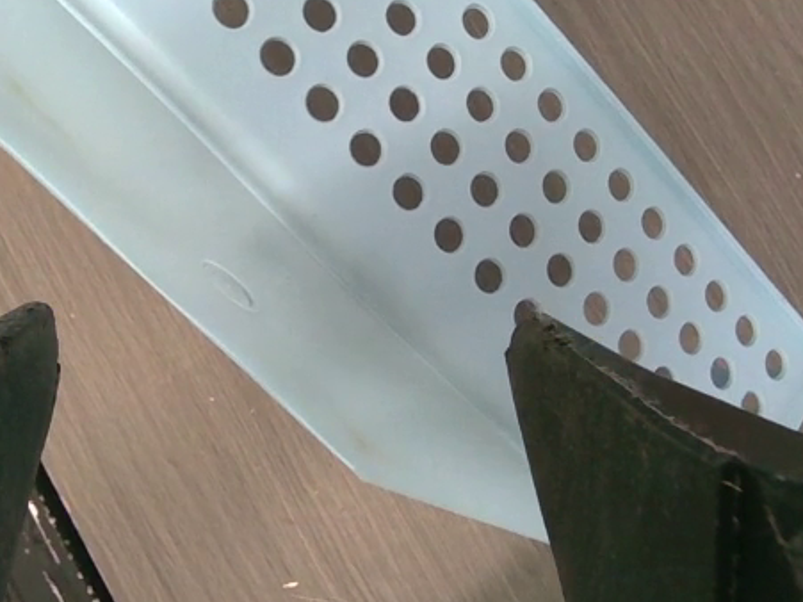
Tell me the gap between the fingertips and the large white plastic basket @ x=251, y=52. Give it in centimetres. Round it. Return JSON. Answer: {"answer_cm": 6}
